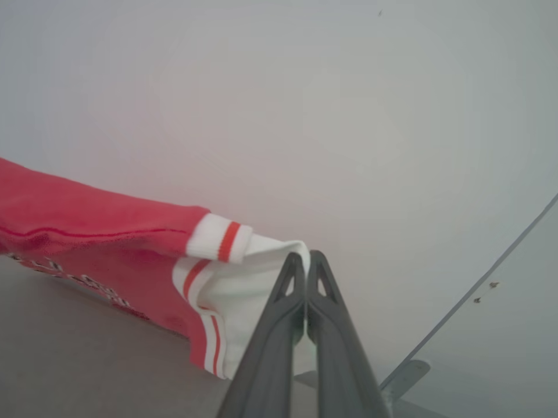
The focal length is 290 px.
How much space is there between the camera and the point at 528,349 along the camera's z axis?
398 millimetres

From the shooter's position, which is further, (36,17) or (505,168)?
(36,17)

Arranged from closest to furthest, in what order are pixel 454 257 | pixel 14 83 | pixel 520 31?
pixel 520 31 → pixel 454 257 → pixel 14 83

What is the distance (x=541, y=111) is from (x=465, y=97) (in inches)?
2.98

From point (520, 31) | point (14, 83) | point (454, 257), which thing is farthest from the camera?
point (14, 83)

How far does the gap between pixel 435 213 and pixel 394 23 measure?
19.9 cm

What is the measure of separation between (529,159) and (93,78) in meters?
0.502

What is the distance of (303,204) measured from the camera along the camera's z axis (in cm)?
36.1

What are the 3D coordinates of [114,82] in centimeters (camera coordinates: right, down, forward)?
(-19.8, -15.3, 37.3)

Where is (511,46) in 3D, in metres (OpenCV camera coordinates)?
(0.217, -0.152, 0.254)

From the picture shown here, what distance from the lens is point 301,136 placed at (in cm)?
32.5

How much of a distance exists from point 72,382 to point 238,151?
0.297 meters

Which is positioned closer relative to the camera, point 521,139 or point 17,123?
point 521,139

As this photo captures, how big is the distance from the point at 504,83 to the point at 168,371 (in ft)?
1.486

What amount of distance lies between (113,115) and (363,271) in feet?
1.273

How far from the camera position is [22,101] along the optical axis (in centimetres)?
43.7

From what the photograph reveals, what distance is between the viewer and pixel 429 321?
1.250 feet

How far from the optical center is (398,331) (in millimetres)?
406

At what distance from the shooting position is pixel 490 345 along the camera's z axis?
402 millimetres

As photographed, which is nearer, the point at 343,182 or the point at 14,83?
the point at 343,182

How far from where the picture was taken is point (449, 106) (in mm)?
272

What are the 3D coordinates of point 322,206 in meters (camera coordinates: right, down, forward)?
(0.054, -0.003, 0.355)

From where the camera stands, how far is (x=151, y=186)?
43.0 centimetres
